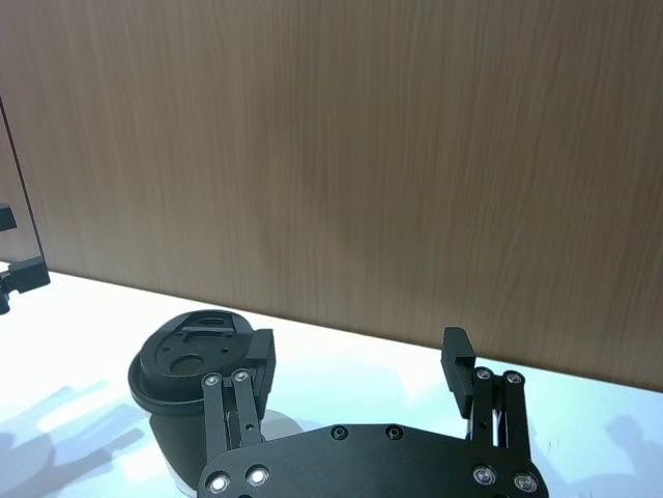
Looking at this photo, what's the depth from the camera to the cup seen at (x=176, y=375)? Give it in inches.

The cup seen at (x=176, y=375) has a depth from the camera of 9.4 in.

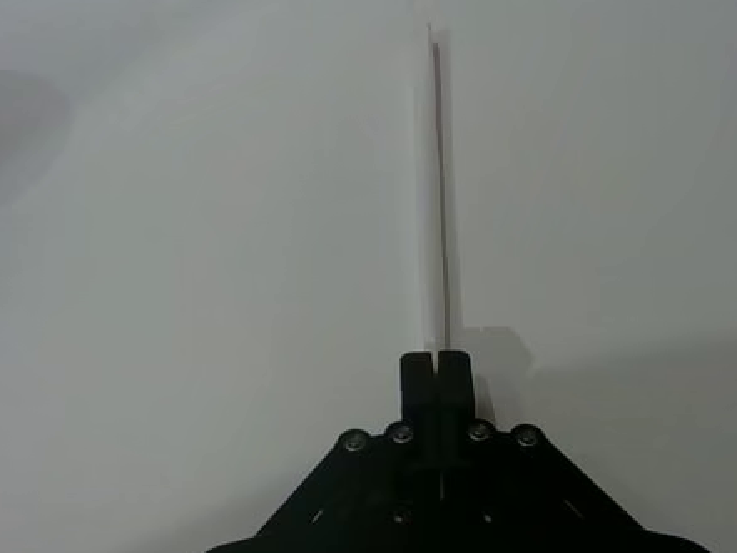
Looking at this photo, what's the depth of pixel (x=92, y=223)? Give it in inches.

Pixel (x=92, y=223) has a depth from the camera of 8.8 in.

